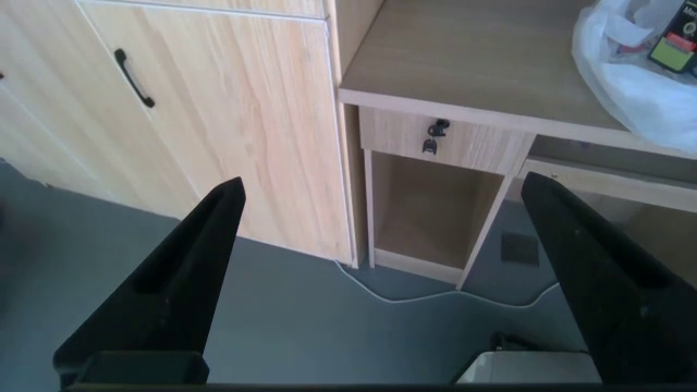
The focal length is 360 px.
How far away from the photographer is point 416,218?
107.5cm

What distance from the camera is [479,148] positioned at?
0.598m

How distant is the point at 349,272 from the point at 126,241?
0.811 meters

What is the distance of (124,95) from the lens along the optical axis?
0.721m

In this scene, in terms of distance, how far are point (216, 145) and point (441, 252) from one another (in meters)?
0.660

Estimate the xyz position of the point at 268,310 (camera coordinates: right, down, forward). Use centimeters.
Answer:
(-23.7, 33.3, 107.8)

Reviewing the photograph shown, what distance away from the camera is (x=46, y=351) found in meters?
1.039

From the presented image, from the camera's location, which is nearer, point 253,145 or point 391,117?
point 391,117

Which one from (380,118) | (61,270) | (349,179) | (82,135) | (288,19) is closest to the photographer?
(288,19)

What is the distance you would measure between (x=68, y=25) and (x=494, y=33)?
29.88 inches

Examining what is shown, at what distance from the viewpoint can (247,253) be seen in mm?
1209

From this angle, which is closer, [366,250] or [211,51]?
[211,51]

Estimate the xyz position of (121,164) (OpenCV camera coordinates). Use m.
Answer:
(-0.619, -0.099, 0.973)

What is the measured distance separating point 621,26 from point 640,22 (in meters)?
0.029

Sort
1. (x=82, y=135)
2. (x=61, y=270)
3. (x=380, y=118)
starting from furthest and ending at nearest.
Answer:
(x=61, y=270) > (x=82, y=135) > (x=380, y=118)

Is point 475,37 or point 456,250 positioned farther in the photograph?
point 456,250

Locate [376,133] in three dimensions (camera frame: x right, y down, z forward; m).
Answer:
(0.052, -0.120, 0.631)

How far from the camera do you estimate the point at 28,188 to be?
1459 millimetres

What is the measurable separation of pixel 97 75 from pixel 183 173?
0.277 meters

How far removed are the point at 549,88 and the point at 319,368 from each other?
2.797 ft

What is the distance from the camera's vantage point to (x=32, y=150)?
3.620 feet

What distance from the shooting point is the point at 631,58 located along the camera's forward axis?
0.578 m

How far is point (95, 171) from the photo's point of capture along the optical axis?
1067 mm
